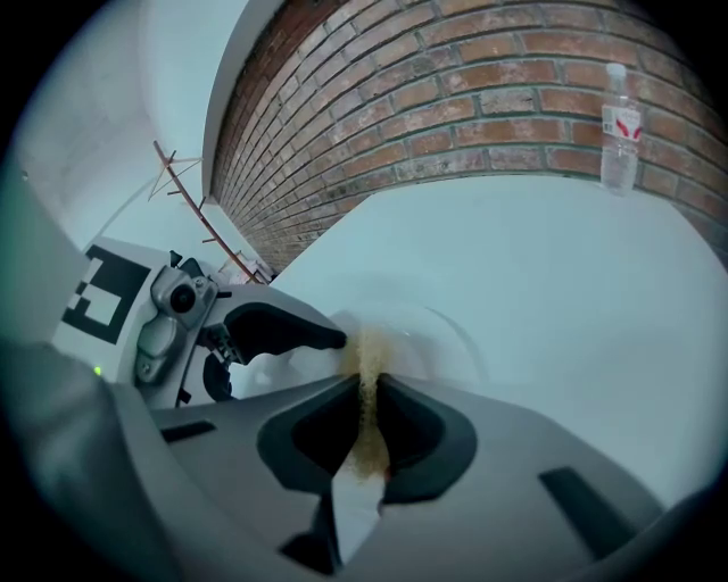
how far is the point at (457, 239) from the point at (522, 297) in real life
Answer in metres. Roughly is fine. 0.11 metres
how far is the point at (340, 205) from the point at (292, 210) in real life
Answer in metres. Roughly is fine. 0.38 metres
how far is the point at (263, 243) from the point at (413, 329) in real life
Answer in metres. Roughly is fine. 1.91 metres
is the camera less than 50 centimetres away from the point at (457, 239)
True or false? true
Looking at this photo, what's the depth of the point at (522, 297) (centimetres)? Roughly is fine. 11 centimetres
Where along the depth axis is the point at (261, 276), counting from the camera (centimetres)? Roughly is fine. 190 centimetres
